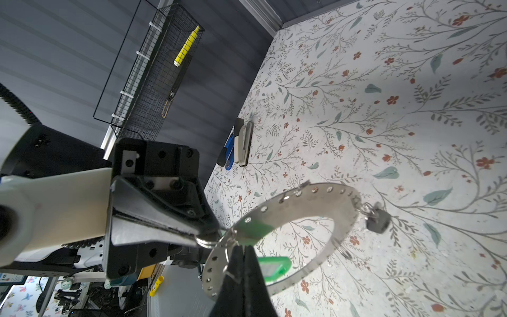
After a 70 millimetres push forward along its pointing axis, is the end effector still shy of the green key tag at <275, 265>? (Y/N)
N
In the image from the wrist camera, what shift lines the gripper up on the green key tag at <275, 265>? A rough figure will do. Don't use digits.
right by twenty-six millimetres / down by fifty millimetres
